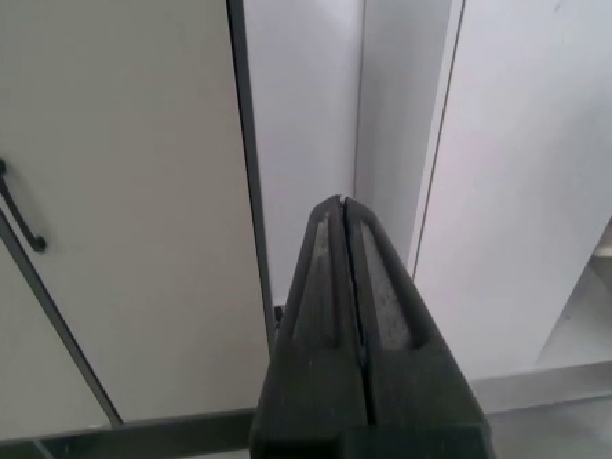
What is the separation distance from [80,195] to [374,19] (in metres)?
0.418

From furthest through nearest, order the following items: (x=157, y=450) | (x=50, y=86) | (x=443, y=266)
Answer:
(x=157, y=450), (x=443, y=266), (x=50, y=86)

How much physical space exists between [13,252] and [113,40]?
0.252 metres

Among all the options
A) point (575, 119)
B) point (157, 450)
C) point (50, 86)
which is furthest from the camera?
point (157, 450)

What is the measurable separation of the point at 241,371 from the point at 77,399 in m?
0.234

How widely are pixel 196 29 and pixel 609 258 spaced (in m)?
0.881

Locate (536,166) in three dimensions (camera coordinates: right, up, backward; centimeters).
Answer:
(24.9, 6.8, -47.8)

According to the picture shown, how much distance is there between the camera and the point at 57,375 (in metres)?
0.590

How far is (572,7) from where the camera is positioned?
0.376m

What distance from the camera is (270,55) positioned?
0.643 meters

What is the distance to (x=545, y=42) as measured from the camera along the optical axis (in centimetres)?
39.2

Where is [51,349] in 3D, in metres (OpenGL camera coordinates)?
(-0.318, -0.150, -0.558)

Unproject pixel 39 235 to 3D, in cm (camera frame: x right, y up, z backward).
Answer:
(-26.9, -0.6, -45.0)

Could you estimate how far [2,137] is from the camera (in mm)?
382

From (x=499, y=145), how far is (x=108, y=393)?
0.604 meters

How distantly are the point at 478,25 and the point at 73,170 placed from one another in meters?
0.380

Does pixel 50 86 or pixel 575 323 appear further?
pixel 575 323

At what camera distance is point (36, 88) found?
1.188ft

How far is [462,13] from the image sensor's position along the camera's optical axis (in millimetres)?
371

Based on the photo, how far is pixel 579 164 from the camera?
48.5 centimetres

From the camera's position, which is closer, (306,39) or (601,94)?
(601,94)

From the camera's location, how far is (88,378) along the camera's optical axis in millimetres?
604

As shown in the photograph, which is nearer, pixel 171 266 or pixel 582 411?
pixel 171 266
